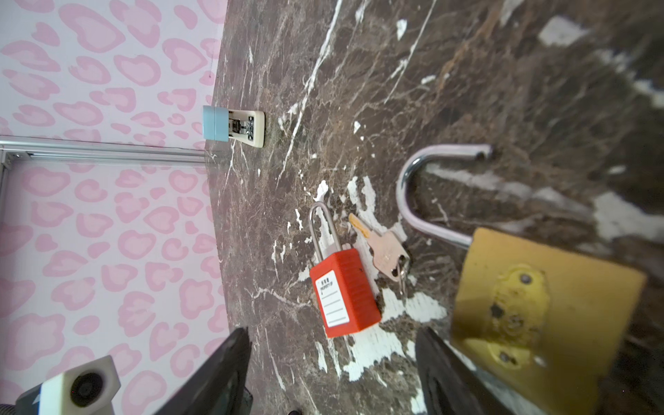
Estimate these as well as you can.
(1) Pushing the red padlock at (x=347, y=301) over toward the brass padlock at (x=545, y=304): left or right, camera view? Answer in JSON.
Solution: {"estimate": "right"}
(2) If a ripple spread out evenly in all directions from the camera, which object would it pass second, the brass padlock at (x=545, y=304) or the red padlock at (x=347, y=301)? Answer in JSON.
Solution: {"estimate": "the red padlock"}
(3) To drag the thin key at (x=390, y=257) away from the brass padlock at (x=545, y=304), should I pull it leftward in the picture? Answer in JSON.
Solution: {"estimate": "yes"}
